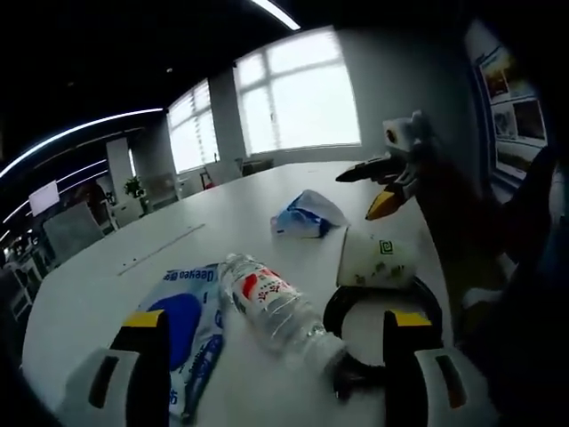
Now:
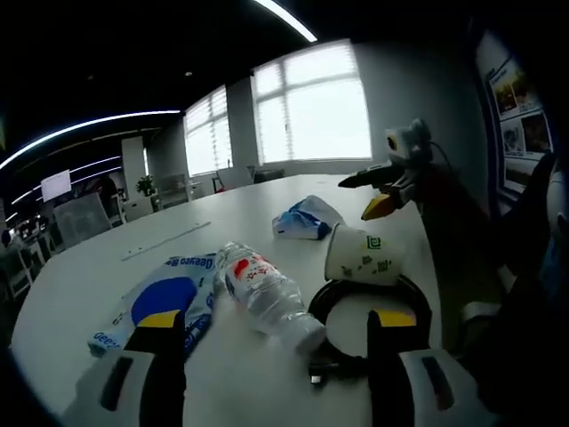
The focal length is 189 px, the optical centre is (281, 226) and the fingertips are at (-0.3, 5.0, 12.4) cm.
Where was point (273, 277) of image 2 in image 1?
[288, 297]
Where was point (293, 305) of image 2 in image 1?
[308, 318]
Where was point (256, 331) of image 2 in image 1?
[272, 350]
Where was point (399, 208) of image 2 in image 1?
[402, 204]
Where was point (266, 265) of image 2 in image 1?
[277, 281]
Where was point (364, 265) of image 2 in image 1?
[378, 272]
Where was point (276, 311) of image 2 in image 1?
[290, 327]
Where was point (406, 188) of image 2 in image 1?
[410, 184]
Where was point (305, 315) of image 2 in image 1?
[324, 334]
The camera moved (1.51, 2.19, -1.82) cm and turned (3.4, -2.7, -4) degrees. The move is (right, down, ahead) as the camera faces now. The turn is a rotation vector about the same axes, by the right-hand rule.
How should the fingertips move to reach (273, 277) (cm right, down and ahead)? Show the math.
Same point in image 1: (288, 297)
Lens distortion: small
With the camera's turn undone = (288, 297) rotated by (-3.4, 2.7, 4) degrees = (292, 311)
Shift in y = 311 - 277 = 34 px
Pixels from centre = 311 - 226 = 85 px
Depth = (focal length * move down - pixels from centre * move ahead) / shift = (189 * 2.19 - 85 * (-1.82)) / 34 = (413.91 - (-154.7)) / 34 = 568.61 / 34 = 16.7 cm
Right of the camera ~ -0.8 cm
Down from the camera ~ 4.7 cm
From the fingertips = (right, down, depth) - fingertips = (-0.8, 4.7, 16.7) - (-0.3, 5.0, 12.4) = (-0.5, -0.3, 4.3) cm
Is that point where the fingertips would close? no
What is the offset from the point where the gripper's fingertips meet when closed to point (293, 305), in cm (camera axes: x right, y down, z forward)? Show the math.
Same point in image 1: (308, 318)
Lens distortion: too large to triangulate
Estimated depth ~ 14.5 cm
Right of the camera ~ 1.0 cm
Down from the camera ~ 6.5 cm
From the fingertips = (right, down, depth) - fingertips = (1.0, 6.5, 14.5) - (-0.3, 5.0, 12.4) = (1.3, 1.5, 2.1) cm
Is that point where the fingertips would close? no
